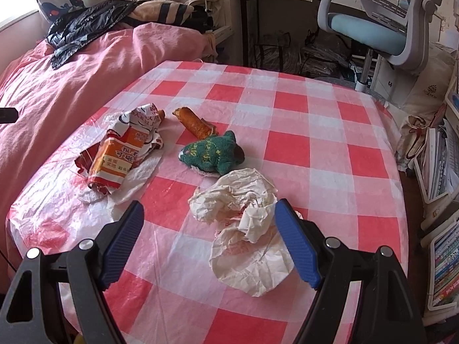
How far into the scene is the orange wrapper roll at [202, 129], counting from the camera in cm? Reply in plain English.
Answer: Close to 25.2 centimeters.
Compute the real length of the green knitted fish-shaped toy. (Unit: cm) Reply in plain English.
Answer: 5.7 centimeters or so.
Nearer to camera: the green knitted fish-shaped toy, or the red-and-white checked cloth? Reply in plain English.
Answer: the green knitted fish-shaped toy
